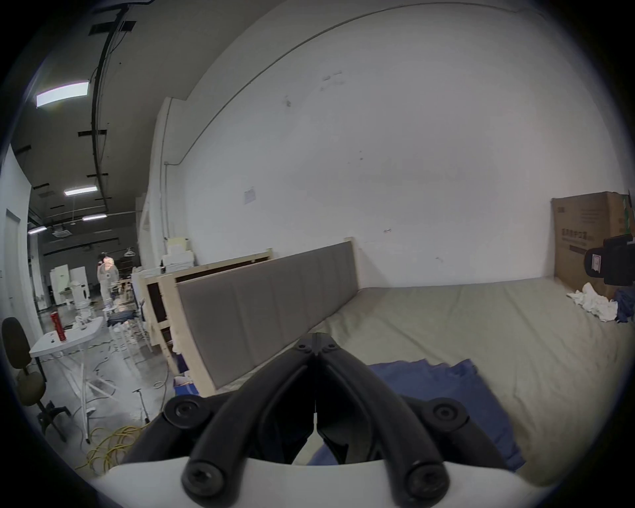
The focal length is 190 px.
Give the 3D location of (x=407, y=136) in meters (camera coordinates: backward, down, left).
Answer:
(-1.014, -0.802, -0.607)

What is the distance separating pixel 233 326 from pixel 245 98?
2.737m

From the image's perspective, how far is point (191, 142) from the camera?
8.842 ft

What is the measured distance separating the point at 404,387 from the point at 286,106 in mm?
2222

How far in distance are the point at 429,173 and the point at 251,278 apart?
1184 millimetres

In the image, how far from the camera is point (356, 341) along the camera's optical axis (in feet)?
2.177

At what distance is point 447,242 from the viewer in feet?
3.318

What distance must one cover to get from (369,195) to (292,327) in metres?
1.002

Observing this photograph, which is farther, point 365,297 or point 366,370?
point 365,297

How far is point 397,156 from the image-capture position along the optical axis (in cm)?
108.6

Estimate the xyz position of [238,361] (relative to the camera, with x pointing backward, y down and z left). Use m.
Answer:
(-0.523, 0.354, 0.261)

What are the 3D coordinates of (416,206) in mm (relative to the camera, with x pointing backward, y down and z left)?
(-1087, -314, -644)

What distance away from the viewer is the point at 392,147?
1.090m

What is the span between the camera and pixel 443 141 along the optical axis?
891 millimetres

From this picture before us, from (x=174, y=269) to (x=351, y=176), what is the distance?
322.3 cm

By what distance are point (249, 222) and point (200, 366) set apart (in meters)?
1.763

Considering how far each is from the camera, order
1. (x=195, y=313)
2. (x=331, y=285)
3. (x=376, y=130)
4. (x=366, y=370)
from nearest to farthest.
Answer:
(x=366, y=370) → (x=195, y=313) → (x=331, y=285) → (x=376, y=130)

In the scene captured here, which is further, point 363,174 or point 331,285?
point 363,174

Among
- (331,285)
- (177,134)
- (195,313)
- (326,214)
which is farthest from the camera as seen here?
(177,134)

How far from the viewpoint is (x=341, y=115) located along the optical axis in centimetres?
122.9

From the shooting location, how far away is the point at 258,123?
1.726 meters

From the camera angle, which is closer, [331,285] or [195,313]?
[195,313]

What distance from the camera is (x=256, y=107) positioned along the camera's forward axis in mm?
1717
